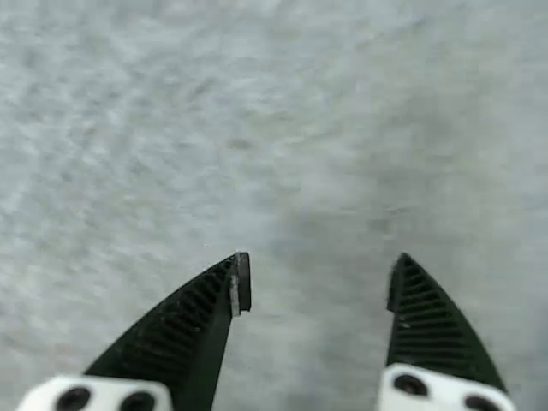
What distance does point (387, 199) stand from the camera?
0.190 meters

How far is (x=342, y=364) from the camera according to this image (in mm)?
194

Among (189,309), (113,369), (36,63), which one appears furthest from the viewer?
(36,63)

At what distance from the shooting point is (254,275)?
0.182 metres

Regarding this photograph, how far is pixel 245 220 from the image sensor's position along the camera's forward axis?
178 millimetres

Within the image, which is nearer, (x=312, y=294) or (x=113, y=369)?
(x=113, y=369)

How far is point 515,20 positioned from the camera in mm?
193

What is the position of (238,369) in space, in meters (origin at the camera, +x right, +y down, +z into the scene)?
(-0.012, 0.079, 0.184)

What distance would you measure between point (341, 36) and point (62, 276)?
0.162 meters

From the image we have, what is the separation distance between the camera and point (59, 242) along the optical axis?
0.165 metres

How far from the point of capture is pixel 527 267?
21.0 cm

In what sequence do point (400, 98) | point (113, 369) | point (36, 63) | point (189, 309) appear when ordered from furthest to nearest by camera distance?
point (400, 98) > point (36, 63) > point (189, 309) > point (113, 369)

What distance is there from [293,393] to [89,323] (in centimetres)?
10.1

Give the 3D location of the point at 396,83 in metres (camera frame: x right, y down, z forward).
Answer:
(0.063, -0.056, 0.185)

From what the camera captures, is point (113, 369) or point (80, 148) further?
point (80, 148)

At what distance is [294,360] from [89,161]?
0.429 feet

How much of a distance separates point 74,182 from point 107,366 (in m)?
0.103

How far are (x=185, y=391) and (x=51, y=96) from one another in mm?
134

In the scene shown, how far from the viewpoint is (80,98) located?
161 mm

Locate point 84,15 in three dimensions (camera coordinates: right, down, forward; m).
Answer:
(-0.072, -0.075, 0.158)

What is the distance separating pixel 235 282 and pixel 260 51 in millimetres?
105

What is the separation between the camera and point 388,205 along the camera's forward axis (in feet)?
0.625

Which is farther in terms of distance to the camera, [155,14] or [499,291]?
[499,291]
